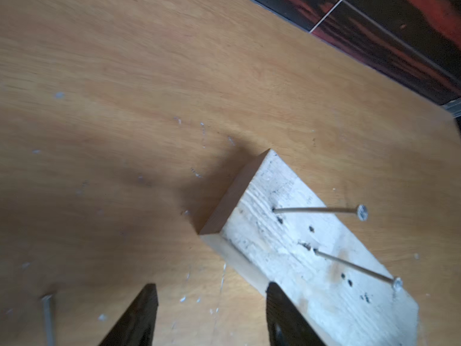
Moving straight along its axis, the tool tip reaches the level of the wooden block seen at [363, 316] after 3.0 cm.
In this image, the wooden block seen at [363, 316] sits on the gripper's right.
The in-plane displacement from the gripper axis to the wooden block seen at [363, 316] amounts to 11.9 cm right and 7.0 cm down.
